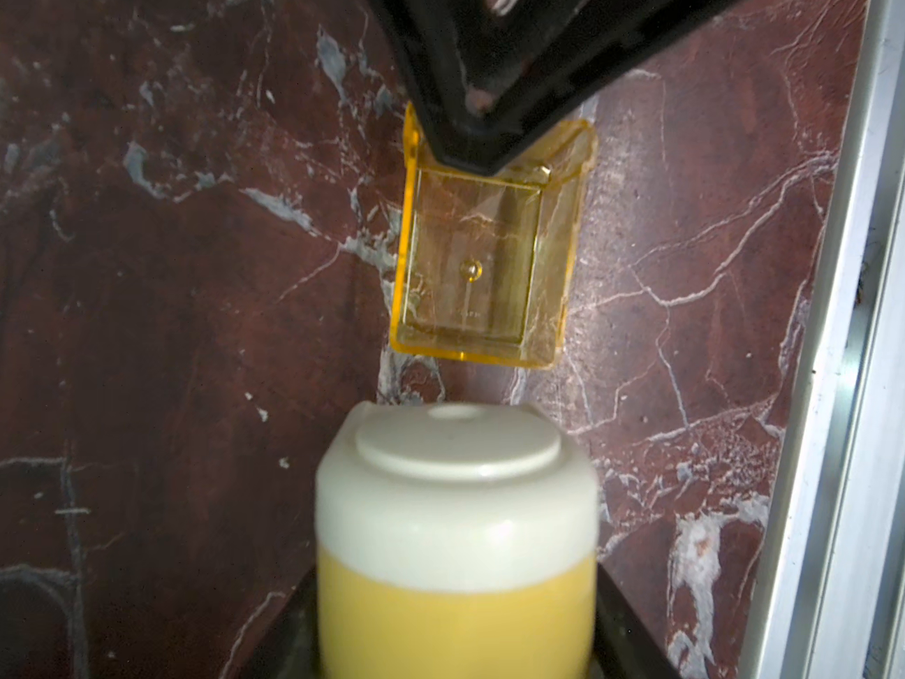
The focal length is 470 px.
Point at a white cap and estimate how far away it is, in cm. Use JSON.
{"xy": [457, 492], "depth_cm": 6.5}
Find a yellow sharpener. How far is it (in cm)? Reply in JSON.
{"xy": [489, 230], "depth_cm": 14.7}
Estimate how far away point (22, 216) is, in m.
0.134
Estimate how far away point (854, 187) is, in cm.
16.0
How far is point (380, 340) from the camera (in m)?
0.145
